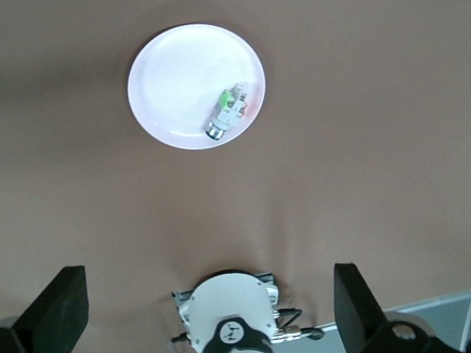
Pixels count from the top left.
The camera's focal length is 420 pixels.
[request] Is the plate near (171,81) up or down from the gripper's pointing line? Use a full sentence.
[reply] In the end effector's frame, the vertical direction toward the plate near (171,81) is up.
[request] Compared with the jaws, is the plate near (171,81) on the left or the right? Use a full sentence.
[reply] Compared with the jaws, the plate near (171,81) is off to the left.
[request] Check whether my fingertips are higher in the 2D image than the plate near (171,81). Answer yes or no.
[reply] No.
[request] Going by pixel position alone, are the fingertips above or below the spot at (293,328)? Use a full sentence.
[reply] The fingertips appear above the spot at (293,328) in the 2D image.
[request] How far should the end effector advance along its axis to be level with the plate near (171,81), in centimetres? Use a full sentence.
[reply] Projected onto the approach axis, the distance from the fingertips to the plate near (171,81) comes to 41.4cm.
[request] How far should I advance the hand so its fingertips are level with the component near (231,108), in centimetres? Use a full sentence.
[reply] Depth-wise, along the approach, the component near (231,108) lies in front of the fingers by 41.3cm.
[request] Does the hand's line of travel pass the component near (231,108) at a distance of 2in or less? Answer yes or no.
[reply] Yes
